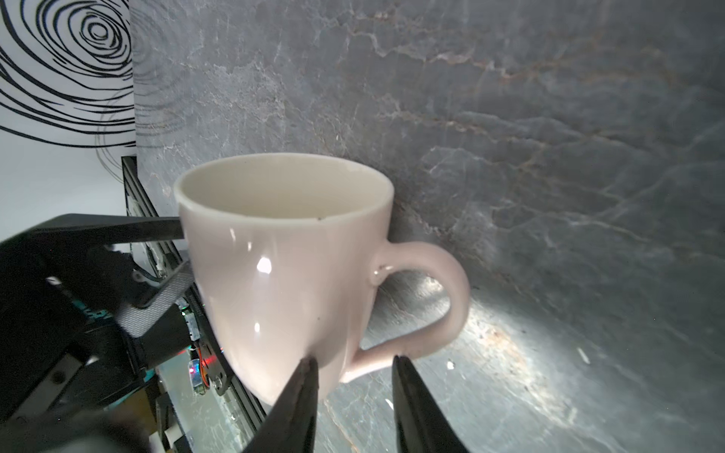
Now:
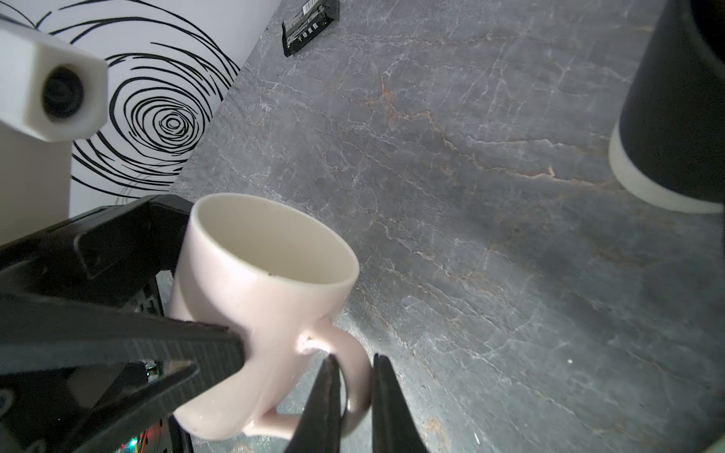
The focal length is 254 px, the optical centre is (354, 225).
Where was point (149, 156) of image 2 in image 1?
[97, 88]
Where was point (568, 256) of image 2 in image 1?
out of view
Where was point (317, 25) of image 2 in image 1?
out of view
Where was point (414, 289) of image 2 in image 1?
[441, 133]
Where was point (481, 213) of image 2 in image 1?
out of view
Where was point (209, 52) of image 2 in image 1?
out of view
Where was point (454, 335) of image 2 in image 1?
[529, 192]
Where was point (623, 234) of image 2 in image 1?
out of view
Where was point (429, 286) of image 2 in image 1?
[468, 116]
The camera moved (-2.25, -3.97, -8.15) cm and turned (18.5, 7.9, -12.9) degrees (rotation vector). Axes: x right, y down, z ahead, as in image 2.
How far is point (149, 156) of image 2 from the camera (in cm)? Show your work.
In image 1: (97, 88)
Lens distortion: small, but non-square pixels can throw off triangulation
Depth by eye ≈ 46.1 cm
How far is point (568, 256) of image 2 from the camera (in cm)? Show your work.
In image 1: out of view, so can't triangulate
Depth by eye ≈ 15.2 cm
